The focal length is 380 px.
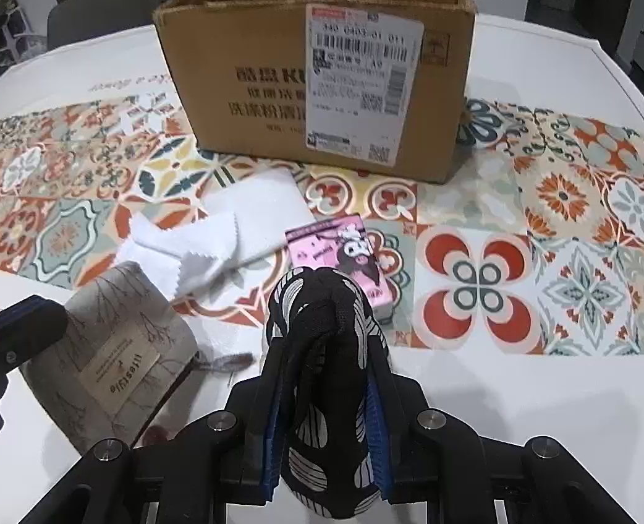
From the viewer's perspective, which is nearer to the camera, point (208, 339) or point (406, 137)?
point (208, 339)

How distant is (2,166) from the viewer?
396mm

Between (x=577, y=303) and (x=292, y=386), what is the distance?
23.3 cm

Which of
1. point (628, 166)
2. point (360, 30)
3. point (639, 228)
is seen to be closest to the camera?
point (360, 30)

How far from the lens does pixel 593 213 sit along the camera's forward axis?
0.268m

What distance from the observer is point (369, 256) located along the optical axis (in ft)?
0.759

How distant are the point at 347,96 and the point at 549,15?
3.353 metres

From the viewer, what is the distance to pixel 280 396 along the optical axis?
0.086 metres

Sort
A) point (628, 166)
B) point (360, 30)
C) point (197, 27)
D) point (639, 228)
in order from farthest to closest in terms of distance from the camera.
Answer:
point (628, 166)
point (639, 228)
point (197, 27)
point (360, 30)

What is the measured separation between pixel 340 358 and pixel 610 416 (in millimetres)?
217

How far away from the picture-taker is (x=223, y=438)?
0.071m

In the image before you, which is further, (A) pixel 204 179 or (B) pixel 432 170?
(A) pixel 204 179

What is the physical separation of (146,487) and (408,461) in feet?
0.177

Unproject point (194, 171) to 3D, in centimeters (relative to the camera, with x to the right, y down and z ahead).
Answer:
(-11.7, -8.2, 33.0)

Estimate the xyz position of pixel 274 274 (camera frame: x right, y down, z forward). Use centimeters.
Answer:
(-3.3, 0.9, 26.3)

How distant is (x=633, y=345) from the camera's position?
0.665 feet

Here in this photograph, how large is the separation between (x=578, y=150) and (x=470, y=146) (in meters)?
0.126

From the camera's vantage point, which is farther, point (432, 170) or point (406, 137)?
point (432, 170)

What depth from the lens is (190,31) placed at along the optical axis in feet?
0.742

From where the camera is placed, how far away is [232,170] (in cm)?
32.6

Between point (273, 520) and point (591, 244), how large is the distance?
0.300m

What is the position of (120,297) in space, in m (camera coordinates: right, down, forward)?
(-0.101, 0.018, 0.172)

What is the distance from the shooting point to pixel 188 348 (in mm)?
205
